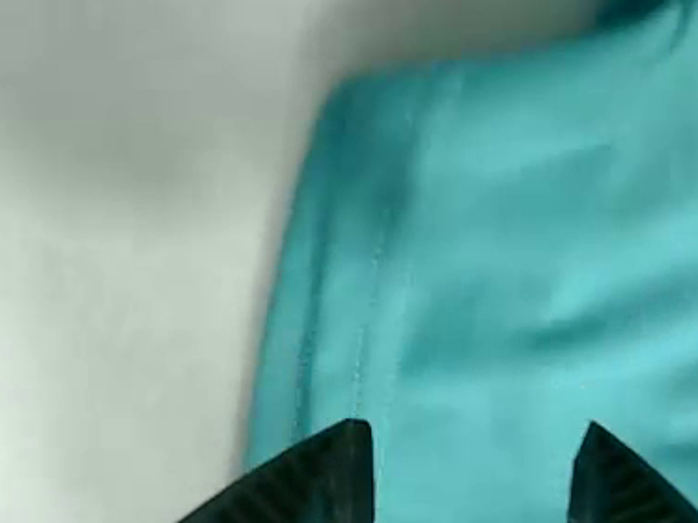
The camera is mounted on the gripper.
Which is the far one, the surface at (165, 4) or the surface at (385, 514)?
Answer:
The surface at (385, 514)
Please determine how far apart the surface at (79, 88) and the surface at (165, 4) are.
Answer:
2.1 cm
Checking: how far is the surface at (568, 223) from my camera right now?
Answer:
15.0 cm
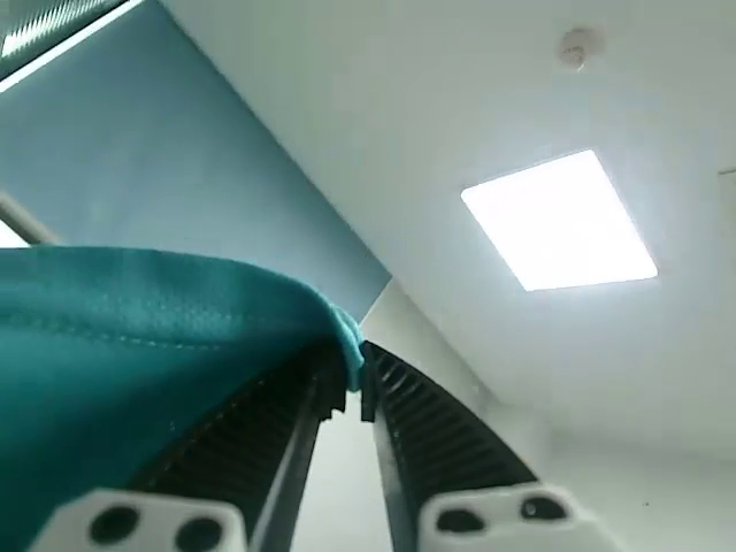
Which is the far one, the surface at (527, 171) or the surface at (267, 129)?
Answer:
The surface at (267, 129)
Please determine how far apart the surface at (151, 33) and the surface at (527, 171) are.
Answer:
205.3 cm
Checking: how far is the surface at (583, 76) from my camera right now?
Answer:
193.2 cm
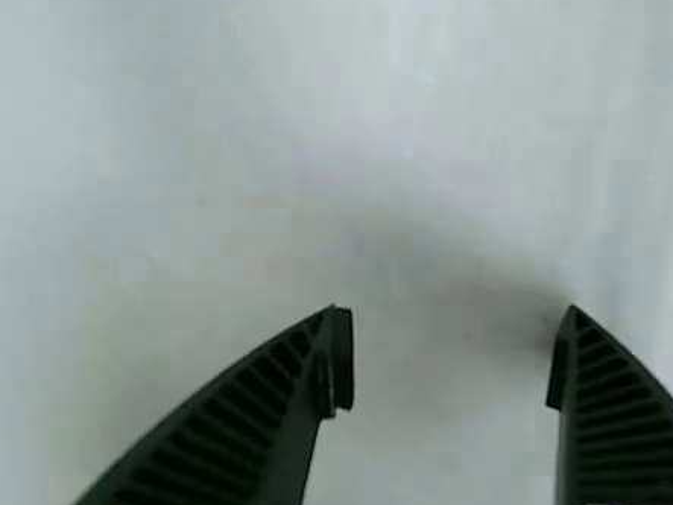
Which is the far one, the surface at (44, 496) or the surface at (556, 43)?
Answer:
The surface at (44, 496)
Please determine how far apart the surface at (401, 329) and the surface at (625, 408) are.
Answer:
5.5 cm
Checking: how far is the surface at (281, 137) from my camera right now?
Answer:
15.0 cm
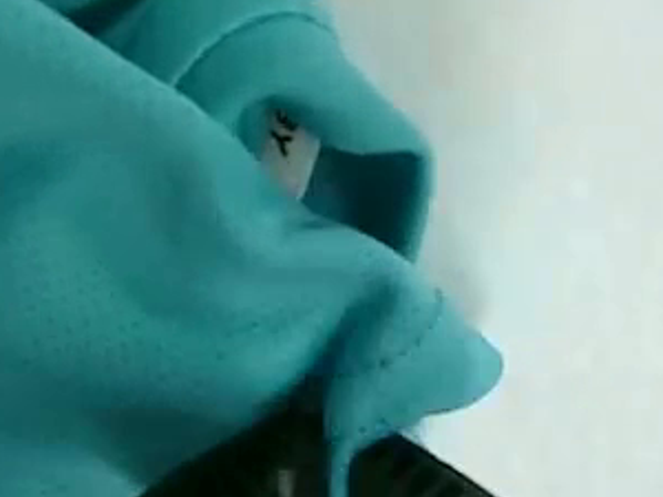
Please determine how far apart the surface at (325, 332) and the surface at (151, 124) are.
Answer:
3.4 cm
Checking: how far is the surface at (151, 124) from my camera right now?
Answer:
11.7 cm
